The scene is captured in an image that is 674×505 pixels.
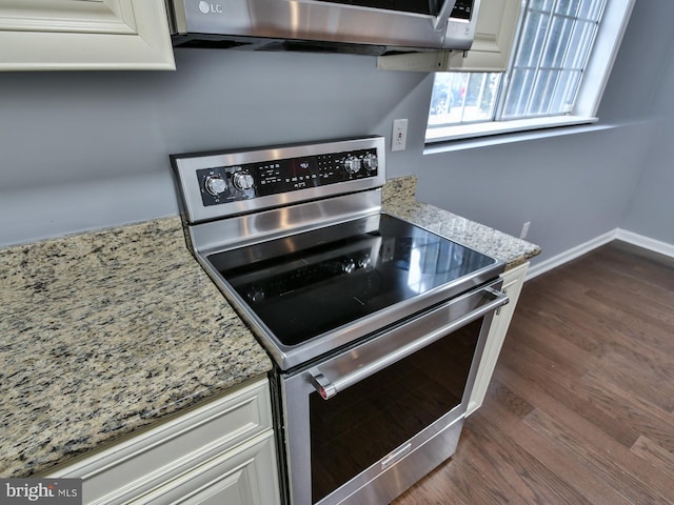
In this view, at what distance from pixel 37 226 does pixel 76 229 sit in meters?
0.07

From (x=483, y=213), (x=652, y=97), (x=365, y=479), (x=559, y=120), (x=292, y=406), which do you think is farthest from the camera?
(x=652, y=97)

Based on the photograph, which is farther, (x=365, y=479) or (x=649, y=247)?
(x=649, y=247)

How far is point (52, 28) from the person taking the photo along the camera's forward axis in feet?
1.79

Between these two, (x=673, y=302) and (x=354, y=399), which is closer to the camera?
(x=354, y=399)

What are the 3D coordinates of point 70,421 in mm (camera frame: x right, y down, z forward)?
(-386, 244, 541)

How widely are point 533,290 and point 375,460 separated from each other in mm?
1866

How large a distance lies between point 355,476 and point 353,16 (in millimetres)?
1116

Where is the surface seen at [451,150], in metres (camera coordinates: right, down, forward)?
(0.50, -0.44, 1.64)

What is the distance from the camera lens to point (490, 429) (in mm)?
1519

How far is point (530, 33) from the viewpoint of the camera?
6.83ft

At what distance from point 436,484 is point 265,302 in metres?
1.01

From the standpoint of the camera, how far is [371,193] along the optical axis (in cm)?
130

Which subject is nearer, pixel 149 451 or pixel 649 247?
pixel 149 451

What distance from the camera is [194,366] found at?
0.64 metres

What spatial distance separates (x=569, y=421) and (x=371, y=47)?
1.63 m

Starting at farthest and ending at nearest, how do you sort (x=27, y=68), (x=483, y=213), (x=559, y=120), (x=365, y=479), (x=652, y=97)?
1. (x=652, y=97)
2. (x=559, y=120)
3. (x=483, y=213)
4. (x=365, y=479)
5. (x=27, y=68)

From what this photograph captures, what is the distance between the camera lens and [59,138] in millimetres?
827

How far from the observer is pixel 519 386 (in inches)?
67.6

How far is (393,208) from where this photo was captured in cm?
140

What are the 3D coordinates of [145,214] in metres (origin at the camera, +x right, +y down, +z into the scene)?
(-0.50, -0.10, 0.99)

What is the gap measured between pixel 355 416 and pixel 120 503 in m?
0.48

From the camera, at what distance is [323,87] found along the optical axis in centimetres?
114
